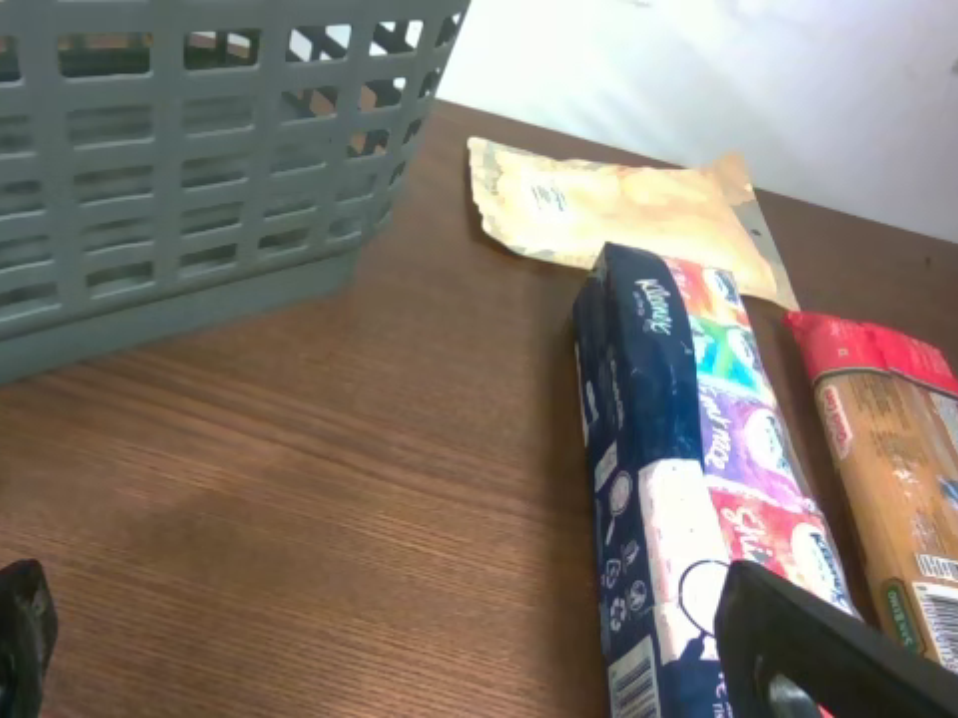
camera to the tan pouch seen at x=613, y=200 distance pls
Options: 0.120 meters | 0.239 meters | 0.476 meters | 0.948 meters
0.476 meters
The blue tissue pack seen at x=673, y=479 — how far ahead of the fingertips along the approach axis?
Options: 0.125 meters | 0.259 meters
0.125 meters
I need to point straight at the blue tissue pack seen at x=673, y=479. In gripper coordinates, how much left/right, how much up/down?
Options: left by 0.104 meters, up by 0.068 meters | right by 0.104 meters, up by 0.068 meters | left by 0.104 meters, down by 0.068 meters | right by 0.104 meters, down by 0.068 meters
right by 0.104 meters, down by 0.068 meters
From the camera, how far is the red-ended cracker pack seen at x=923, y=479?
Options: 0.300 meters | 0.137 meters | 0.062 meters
0.300 meters
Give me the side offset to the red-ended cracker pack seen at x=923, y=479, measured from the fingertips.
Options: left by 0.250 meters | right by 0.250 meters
right by 0.250 meters
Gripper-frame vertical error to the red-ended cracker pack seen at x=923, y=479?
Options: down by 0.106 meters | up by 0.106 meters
down by 0.106 meters
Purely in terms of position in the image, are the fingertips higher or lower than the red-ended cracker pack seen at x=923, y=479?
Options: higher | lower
lower
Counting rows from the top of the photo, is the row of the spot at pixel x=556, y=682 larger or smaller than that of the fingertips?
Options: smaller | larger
larger
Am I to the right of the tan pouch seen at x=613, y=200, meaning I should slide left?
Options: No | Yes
No
